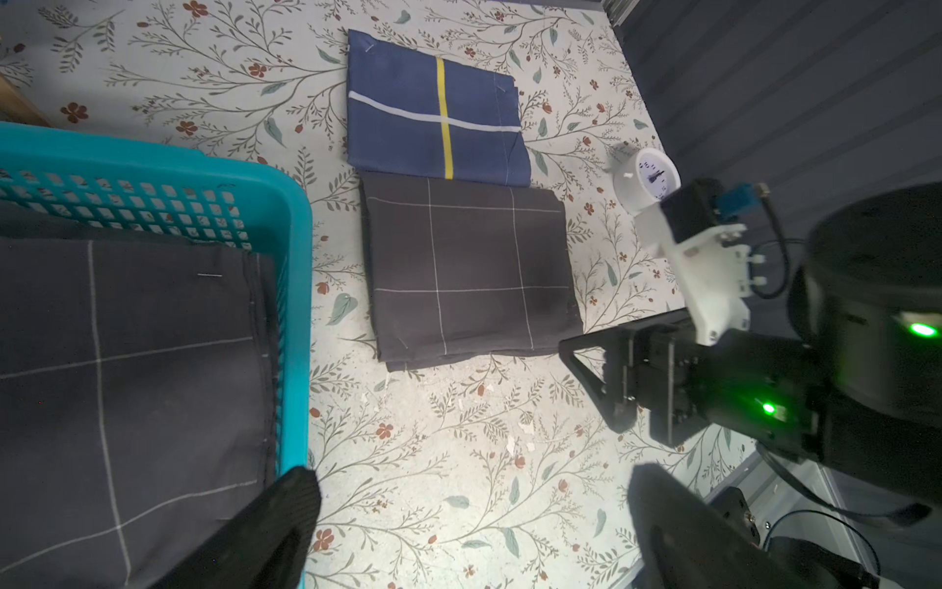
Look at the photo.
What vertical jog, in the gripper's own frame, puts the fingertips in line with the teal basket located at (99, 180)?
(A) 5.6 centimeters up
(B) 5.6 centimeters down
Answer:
(A)
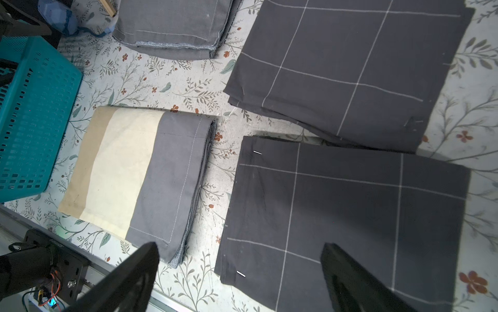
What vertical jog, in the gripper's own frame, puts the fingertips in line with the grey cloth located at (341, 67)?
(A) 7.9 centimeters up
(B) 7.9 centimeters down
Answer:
(A)
